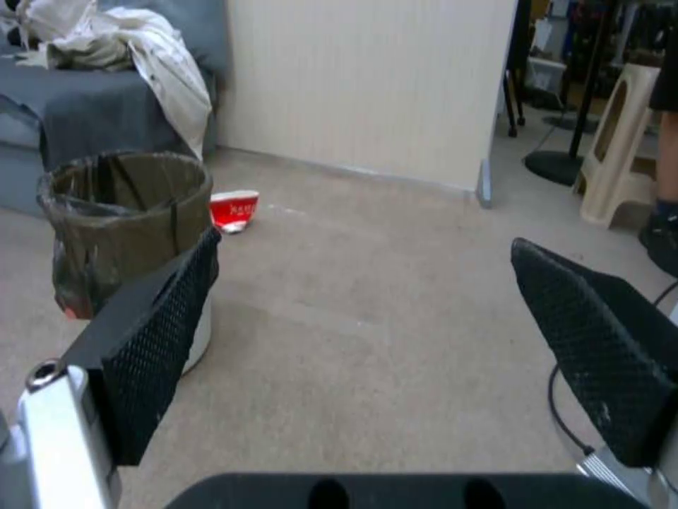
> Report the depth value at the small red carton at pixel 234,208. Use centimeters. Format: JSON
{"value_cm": 100.2}
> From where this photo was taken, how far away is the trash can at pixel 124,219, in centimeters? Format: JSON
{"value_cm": 46.2}
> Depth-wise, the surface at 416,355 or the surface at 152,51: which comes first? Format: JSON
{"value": "surface at 416,355"}
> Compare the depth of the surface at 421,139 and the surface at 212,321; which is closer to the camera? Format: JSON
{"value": "surface at 212,321"}
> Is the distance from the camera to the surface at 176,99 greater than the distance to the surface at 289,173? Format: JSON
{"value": false}
